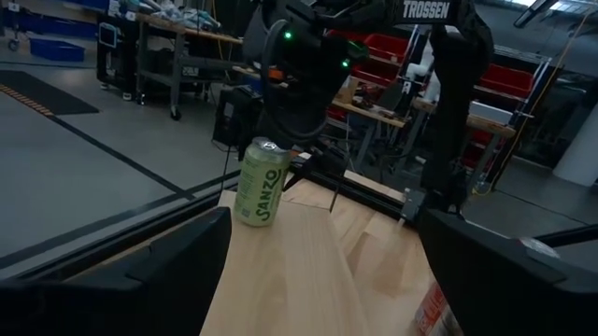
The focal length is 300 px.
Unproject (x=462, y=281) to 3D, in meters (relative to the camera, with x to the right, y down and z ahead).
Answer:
(0.045, 0.031, 0.084)

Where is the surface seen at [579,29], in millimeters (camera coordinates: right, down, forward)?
(3542, -1798, 3809)

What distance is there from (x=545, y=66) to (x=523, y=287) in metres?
4.43

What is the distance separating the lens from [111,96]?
3.79 metres

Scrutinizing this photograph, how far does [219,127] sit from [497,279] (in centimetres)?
344.7

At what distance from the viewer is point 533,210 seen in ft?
11.77

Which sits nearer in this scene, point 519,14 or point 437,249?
point 437,249

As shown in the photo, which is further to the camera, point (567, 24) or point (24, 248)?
point (567, 24)

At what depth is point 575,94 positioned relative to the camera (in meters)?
4.39

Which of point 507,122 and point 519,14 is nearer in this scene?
point 507,122

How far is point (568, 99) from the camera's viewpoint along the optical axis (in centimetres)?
444.3

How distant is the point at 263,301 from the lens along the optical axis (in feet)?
1.09

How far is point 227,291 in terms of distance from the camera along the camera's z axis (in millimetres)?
333

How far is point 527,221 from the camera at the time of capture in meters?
3.21

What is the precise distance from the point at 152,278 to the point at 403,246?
0.61 metres

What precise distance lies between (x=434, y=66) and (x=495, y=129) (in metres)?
2.30

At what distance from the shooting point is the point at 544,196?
4.09m

